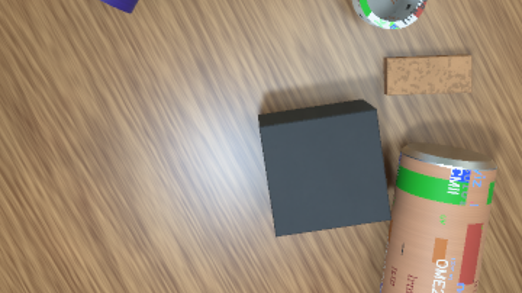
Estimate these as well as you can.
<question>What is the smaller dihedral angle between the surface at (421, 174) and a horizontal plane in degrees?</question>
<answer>46</answer>
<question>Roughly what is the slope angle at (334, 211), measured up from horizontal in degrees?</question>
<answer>0</answer>
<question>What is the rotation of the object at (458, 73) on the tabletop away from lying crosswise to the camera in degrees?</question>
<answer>2</answer>
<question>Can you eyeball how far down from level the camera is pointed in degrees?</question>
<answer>79</answer>
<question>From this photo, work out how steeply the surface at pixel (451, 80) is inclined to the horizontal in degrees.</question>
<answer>0</answer>
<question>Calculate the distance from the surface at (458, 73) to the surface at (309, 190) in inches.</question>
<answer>5.6</answer>
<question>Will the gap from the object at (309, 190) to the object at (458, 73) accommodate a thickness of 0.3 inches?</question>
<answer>yes</answer>
